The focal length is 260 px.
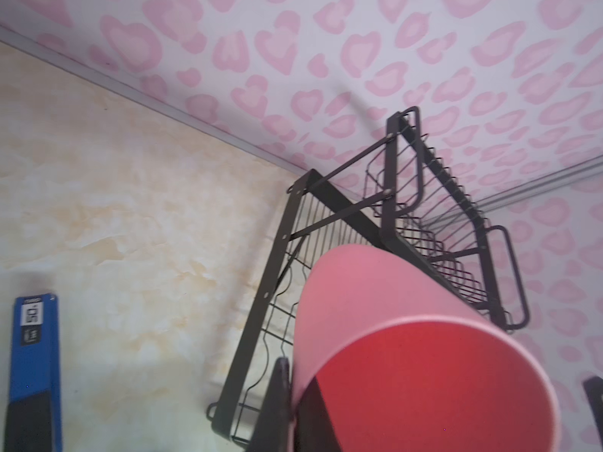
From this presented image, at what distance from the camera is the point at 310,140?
0.532 m

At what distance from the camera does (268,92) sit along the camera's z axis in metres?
0.429

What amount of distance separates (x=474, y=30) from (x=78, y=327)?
0.610 metres

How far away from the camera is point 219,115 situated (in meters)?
0.462

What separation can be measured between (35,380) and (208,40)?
1.320 ft

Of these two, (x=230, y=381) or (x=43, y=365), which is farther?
(x=230, y=381)

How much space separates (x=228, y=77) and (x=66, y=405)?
433 millimetres

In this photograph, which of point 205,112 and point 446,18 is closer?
point 446,18

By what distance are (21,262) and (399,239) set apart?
0.382 meters

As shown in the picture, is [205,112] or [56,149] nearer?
[56,149]

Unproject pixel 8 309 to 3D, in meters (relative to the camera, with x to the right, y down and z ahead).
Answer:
(-0.285, 0.076, 0.234)

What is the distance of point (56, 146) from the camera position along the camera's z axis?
11.77 inches

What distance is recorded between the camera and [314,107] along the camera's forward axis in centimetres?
46.0

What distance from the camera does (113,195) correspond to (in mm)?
322

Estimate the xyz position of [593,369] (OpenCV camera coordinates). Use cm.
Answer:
(63.9, 29.3, 58.7)

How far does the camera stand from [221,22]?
332mm

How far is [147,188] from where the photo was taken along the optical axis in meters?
0.352
